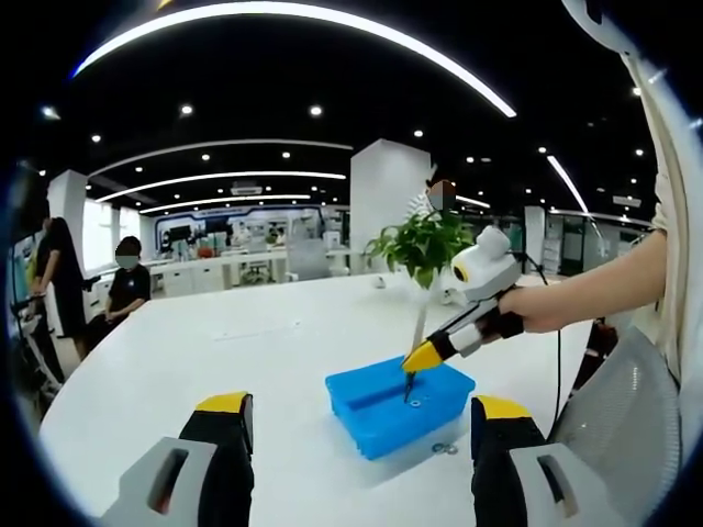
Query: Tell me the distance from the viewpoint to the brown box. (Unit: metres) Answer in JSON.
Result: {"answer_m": null}
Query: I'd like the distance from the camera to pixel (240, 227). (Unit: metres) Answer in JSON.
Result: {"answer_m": 4.637}
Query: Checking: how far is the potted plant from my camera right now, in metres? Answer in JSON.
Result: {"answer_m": 0.699}
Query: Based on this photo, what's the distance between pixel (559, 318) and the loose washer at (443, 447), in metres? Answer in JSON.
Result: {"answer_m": 0.202}
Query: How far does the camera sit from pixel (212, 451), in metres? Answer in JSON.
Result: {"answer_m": 0.047}
